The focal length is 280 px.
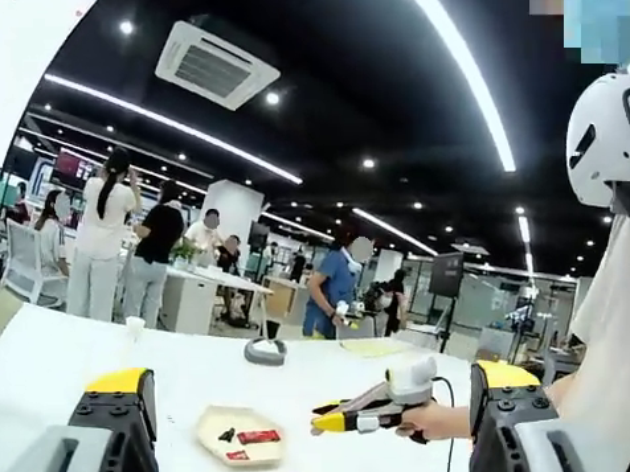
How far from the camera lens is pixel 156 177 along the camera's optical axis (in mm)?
5567

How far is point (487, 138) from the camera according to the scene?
2.39 m

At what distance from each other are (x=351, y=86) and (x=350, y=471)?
8.750 ft

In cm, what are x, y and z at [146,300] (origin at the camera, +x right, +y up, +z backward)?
(-147.6, -56.7, -209.0)

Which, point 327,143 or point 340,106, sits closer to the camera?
point 340,106

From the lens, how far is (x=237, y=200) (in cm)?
573.7

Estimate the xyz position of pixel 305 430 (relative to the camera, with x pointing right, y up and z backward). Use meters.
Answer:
(-0.022, -0.496, -0.591)

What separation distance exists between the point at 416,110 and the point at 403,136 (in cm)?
53.8

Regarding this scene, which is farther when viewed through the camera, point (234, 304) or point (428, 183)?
point (234, 304)

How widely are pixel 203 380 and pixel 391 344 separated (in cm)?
148.2

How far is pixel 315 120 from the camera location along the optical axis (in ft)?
9.98

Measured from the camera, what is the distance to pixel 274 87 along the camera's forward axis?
2540mm

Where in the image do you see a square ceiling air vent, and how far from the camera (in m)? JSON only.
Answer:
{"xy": [219, 57], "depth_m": 1.745}

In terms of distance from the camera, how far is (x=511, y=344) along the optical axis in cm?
401.0

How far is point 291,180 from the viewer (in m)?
5.20

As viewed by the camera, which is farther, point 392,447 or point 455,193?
point 455,193

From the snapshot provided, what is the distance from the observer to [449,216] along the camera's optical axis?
15.697ft

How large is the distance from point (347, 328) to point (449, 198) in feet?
10.58

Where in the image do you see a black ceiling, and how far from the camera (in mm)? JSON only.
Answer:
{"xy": [404, 32], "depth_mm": 1513}
